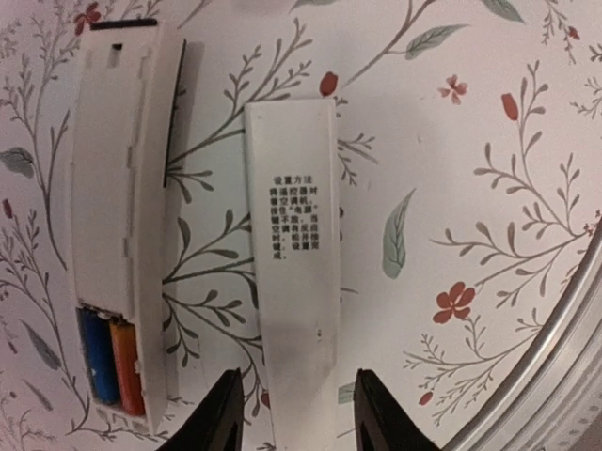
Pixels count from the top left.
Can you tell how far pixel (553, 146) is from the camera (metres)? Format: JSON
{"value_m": 0.101}

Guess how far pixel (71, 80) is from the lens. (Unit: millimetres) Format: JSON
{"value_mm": 95}

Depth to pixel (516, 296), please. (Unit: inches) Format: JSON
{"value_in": 4.5}

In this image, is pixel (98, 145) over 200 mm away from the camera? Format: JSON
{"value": false}

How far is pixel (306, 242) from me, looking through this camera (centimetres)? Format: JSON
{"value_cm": 10.4}

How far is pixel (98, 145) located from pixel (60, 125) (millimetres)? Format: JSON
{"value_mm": 45}

